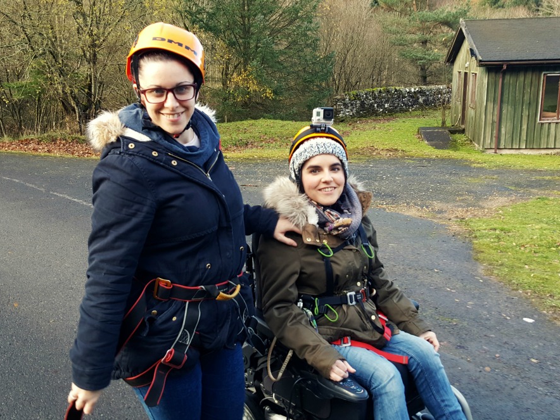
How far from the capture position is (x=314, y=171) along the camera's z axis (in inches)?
121

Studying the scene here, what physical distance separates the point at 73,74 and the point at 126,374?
2013 cm

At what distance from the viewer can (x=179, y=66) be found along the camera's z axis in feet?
6.74

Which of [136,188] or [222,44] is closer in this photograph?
[136,188]

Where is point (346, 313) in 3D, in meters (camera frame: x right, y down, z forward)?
(0.33, 0.52, 2.86)

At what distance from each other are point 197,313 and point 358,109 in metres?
30.6

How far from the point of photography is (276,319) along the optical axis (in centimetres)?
276

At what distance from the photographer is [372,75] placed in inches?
1465

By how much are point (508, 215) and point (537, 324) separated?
433cm

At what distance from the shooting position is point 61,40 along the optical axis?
1986 centimetres

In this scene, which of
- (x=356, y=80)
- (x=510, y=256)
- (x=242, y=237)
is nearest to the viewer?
(x=242, y=237)

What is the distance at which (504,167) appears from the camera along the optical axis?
14.6m

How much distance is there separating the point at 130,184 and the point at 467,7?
4411 cm

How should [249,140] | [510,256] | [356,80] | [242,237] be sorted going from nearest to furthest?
[242,237] → [510,256] → [249,140] → [356,80]

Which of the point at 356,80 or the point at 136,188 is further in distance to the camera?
the point at 356,80

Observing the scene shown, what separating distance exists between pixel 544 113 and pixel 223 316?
1888 cm

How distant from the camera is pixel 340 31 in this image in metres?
34.5

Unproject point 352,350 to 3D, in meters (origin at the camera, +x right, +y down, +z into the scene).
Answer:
(0.35, 0.67, 2.76)

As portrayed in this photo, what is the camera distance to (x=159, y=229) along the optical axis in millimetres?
2008

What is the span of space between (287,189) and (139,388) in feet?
4.25

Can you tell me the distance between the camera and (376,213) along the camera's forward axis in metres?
8.87

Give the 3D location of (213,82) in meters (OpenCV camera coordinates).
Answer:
(-3.05, -5.81, 26.11)

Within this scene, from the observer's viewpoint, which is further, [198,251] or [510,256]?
[510,256]
